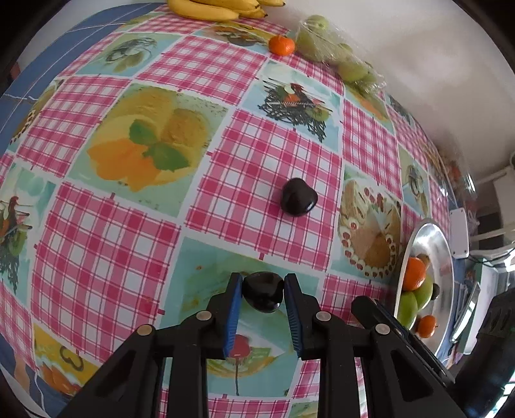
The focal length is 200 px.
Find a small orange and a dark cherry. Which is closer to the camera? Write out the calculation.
Small orange: at (414, 279), depth ≈ 16.7 cm
Dark cherry: at (261, 288), depth ≈ 11.3 cm
Comparison: 11.3 < 16.7
Closer: dark cherry
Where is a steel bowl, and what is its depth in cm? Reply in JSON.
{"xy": [428, 240], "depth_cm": 22.4}
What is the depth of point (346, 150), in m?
0.203
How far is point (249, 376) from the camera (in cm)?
12.2
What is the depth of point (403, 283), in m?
0.175
